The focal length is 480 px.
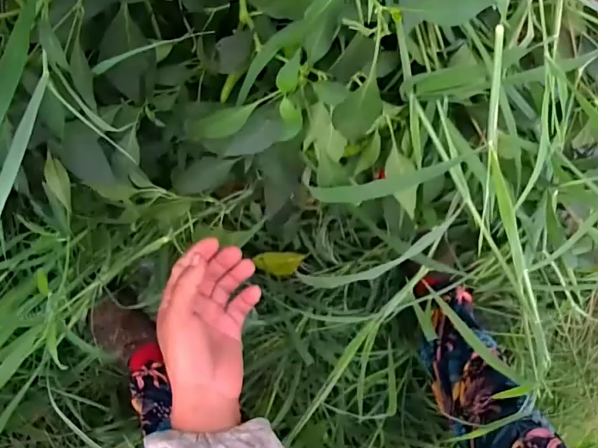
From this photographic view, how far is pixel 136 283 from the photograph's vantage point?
819mm

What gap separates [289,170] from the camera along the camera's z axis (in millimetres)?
480

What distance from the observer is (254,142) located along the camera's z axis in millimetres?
366

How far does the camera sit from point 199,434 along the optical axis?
353 millimetres

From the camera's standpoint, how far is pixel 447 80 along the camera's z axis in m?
0.370

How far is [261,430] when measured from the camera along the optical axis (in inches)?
14.44

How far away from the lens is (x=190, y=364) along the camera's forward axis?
37.7 centimetres
